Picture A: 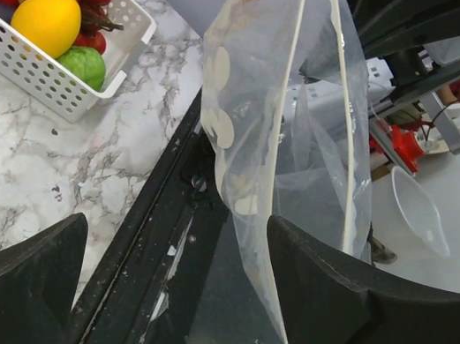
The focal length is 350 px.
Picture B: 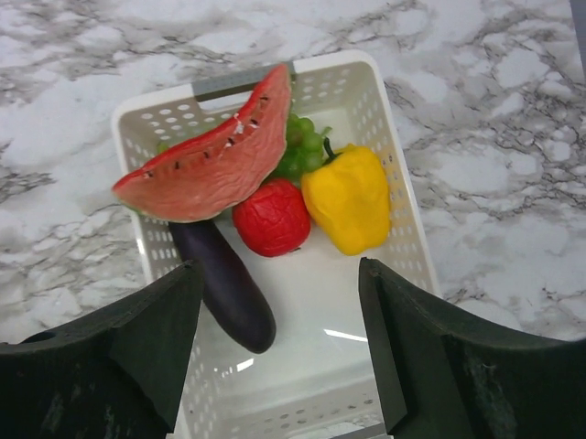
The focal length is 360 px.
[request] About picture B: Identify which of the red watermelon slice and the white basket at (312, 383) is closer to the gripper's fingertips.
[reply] red watermelon slice
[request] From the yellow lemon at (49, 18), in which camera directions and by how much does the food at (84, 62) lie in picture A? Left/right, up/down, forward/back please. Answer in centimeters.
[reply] right: 2.4, down: 3.3, forward: 4.8
